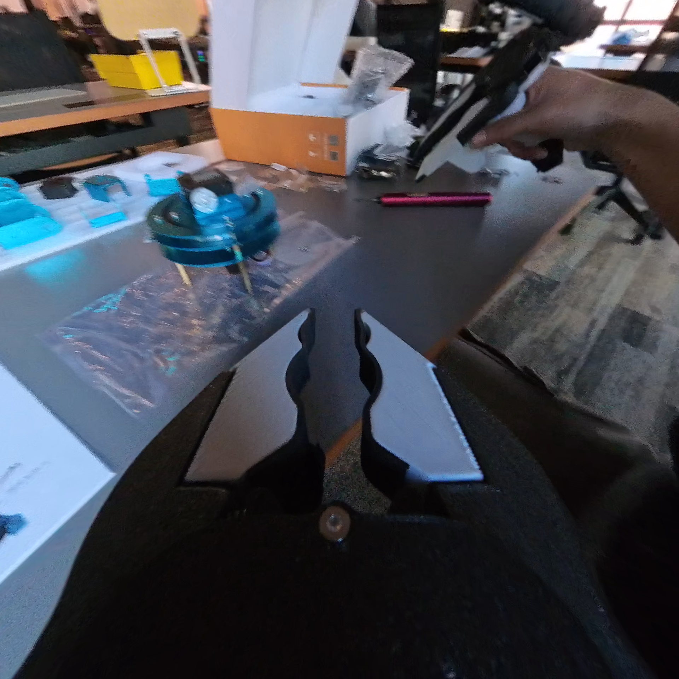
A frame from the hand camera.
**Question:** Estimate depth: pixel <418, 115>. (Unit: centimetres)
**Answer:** Pixel <418, 115> sits about 196.7 cm away.

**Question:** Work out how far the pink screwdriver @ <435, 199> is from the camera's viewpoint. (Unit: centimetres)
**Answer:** Roughly 42.3 cm.

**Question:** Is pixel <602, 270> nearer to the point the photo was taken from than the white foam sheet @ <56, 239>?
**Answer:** no

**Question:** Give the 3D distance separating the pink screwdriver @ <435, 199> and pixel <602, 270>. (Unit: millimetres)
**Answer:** Close to 1779 mm.

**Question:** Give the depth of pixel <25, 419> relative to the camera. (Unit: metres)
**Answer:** Roughly 0.209 m.

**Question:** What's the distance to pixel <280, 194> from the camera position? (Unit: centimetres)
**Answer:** Pixel <280, 194> sits about 46.8 cm away.

